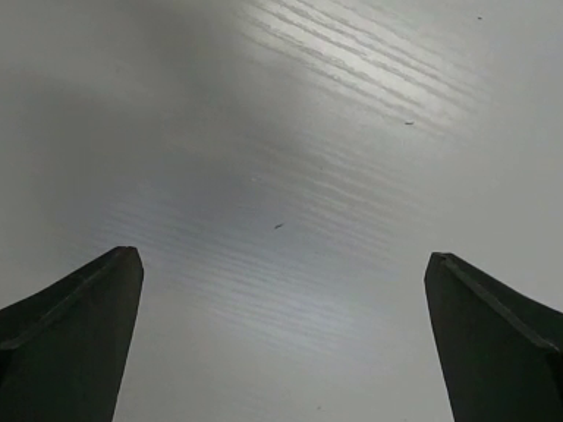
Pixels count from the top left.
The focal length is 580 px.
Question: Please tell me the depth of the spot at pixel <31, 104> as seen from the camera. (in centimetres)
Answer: 21.2 centimetres

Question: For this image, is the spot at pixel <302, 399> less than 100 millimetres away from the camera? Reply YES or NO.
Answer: NO

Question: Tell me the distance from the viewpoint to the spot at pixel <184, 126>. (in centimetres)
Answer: 22.0 centimetres

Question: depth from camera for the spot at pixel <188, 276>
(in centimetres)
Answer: 24.1 centimetres

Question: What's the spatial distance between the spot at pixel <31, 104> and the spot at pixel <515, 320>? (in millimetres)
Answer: 184 millimetres

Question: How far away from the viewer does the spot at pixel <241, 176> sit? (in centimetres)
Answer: 22.9 centimetres

